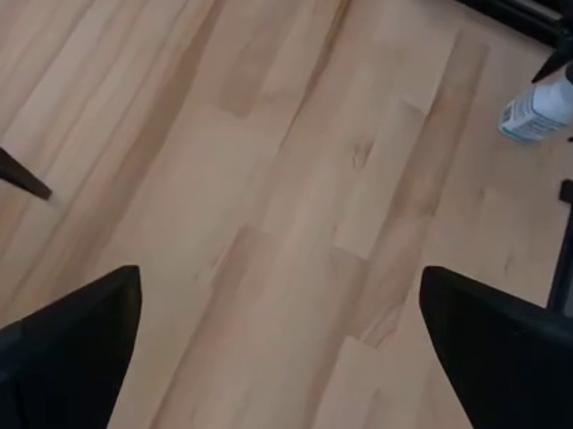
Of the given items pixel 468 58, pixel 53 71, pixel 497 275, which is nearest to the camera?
pixel 53 71

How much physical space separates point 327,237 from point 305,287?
0.188 feet

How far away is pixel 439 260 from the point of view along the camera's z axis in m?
0.49

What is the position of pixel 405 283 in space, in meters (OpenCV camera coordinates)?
(0.123, 0.072, 0.481)

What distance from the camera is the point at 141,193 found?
44.0 centimetres

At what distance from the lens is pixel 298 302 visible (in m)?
0.45

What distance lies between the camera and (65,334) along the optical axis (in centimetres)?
6.7

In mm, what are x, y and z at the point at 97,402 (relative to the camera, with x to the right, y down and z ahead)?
(-35, 35, 79)

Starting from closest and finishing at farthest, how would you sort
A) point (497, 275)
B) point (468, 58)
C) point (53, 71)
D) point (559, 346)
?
1. point (559, 346)
2. point (53, 71)
3. point (497, 275)
4. point (468, 58)

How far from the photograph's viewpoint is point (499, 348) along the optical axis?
8.3 centimetres

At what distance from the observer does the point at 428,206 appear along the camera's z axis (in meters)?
0.51

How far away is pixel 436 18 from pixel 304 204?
0.30 meters

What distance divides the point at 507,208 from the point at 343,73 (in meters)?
0.24

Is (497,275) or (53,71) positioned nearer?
(53,71)

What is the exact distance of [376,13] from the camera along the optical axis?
1.795 ft

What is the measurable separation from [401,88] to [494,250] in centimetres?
21.0

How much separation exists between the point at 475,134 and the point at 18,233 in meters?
0.51

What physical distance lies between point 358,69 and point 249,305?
29.6 cm

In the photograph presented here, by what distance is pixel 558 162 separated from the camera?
55.6 centimetres

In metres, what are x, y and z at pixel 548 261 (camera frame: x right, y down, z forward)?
(0.292, 0.052, 0.524)

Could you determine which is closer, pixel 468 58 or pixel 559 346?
pixel 559 346

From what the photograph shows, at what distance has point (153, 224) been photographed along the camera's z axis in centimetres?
43.6

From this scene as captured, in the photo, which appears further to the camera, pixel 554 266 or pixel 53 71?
pixel 554 266
